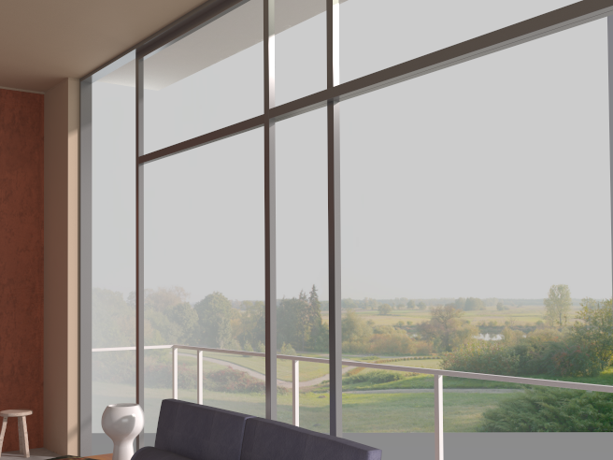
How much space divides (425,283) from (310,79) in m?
6.60

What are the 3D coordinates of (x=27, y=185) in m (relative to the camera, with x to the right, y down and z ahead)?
(-2.25, -0.35, 6.81)

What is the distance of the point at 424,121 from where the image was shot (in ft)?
76.2

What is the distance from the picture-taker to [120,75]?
6420 mm

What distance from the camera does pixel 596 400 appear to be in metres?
22.2

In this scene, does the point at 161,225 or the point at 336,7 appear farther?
the point at 161,225

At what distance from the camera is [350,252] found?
2311 cm

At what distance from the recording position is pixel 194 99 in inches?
939

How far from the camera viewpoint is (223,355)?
76.1 feet

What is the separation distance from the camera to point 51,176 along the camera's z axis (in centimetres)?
673

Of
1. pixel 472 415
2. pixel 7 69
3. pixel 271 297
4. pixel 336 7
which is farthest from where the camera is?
pixel 472 415

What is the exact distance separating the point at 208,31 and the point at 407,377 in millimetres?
18457

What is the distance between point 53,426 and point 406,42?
61.8ft

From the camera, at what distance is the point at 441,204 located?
23011 millimetres

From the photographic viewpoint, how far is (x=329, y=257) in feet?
12.6

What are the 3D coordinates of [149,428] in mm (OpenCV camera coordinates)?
(-4390, 5575, 23221)

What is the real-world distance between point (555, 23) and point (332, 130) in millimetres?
1318

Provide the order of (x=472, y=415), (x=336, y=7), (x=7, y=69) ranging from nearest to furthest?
1. (x=336, y=7)
2. (x=7, y=69)
3. (x=472, y=415)

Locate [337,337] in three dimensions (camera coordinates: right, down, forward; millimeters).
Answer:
(144, 491, 3778)

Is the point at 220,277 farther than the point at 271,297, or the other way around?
the point at 220,277

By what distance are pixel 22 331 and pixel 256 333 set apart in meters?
16.6

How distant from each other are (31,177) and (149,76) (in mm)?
1332

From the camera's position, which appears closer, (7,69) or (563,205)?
(7,69)
